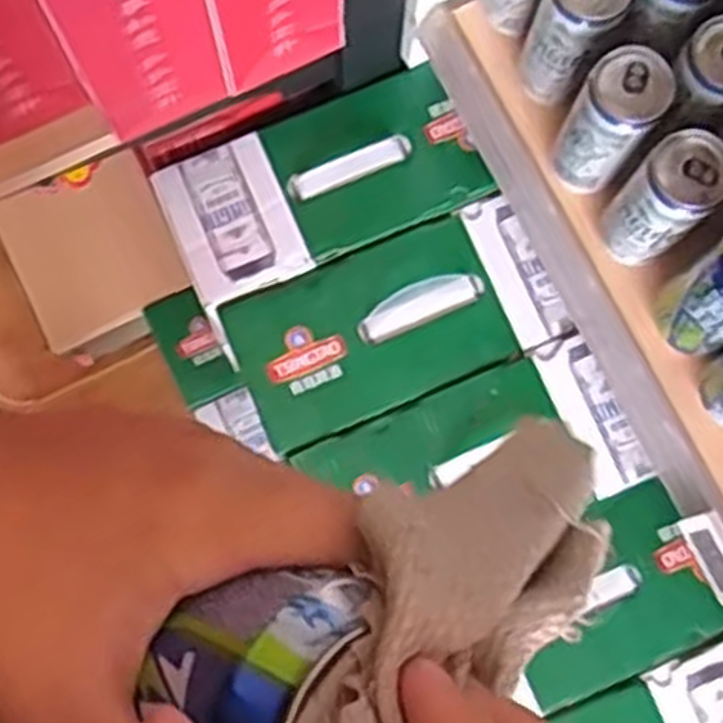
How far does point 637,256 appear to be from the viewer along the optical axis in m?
0.815

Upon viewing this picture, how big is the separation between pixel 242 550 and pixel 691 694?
0.732 metres

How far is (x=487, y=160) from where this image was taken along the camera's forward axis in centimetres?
92.8

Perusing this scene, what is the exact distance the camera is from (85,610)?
254 millimetres

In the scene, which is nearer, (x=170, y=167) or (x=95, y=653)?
(x=95, y=653)

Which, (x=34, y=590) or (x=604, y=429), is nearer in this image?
(x=34, y=590)

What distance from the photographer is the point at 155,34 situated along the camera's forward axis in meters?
0.727

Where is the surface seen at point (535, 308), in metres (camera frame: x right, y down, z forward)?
(0.154, -0.047, 0.946)

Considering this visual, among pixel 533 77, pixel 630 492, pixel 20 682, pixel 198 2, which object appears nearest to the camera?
pixel 20 682

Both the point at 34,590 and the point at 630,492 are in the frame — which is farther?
the point at 630,492

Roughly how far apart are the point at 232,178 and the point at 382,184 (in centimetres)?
13.7

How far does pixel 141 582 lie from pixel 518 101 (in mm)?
684

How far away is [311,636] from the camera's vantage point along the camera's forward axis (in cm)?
23.5

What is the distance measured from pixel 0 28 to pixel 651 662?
70.1cm

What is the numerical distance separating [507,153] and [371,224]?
140 mm

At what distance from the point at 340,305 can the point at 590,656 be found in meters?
0.362

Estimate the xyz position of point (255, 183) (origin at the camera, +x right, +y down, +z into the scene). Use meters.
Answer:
(-0.097, -0.162, 0.960)

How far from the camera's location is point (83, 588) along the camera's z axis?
0.837 feet

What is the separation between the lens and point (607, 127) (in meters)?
0.732

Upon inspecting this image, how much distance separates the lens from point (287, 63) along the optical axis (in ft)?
2.788

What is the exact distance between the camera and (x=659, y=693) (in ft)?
2.915

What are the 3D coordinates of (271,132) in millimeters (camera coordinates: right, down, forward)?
(-83, -211, 974)

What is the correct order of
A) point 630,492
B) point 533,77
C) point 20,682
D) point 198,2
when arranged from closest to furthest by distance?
point 20,682
point 198,2
point 533,77
point 630,492
